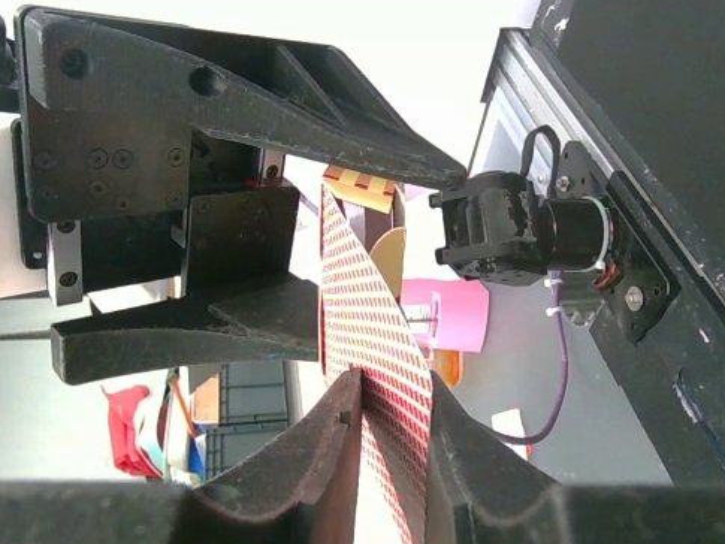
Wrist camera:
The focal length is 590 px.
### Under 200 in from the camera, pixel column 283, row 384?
yes

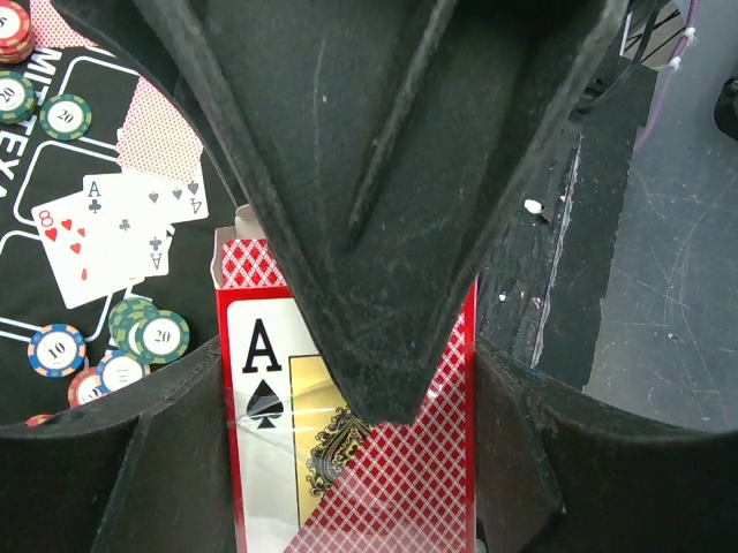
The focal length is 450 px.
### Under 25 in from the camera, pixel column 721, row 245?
yes

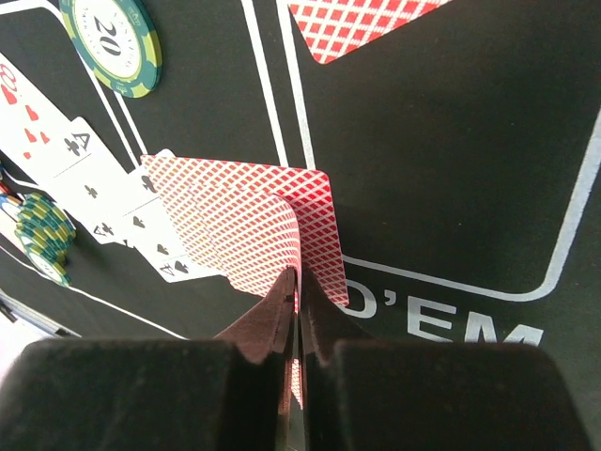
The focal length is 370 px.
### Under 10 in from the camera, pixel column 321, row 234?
yes

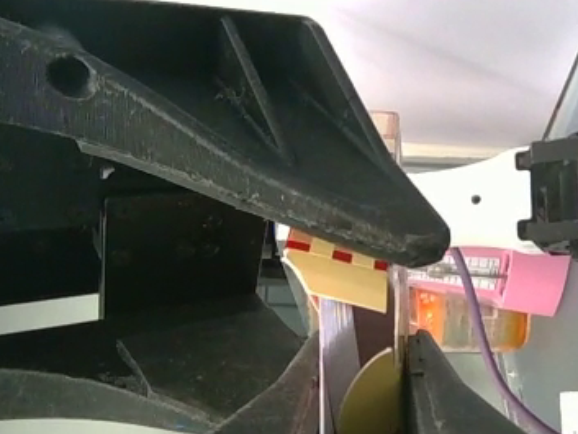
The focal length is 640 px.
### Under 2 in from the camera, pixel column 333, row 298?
no

